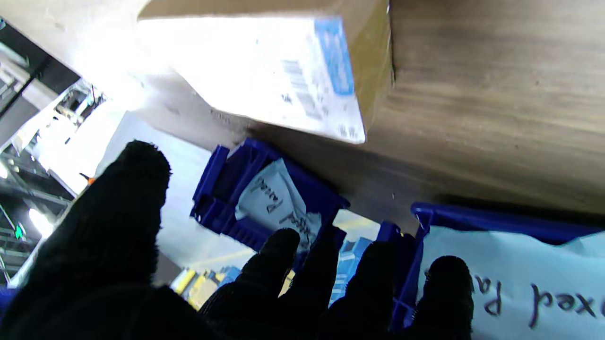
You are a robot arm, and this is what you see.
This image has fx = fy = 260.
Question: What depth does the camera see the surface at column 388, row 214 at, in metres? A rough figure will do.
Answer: Roughly 0.39 metres.

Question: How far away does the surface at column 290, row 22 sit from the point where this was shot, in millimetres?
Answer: About 94 millimetres.

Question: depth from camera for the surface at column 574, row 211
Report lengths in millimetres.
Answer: Depth: 173 millimetres.

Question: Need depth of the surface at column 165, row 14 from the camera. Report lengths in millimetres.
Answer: 132 millimetres from the camera.

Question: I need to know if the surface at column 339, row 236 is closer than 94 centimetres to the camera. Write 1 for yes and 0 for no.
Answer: 1

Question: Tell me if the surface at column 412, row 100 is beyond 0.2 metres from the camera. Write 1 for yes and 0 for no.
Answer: 0

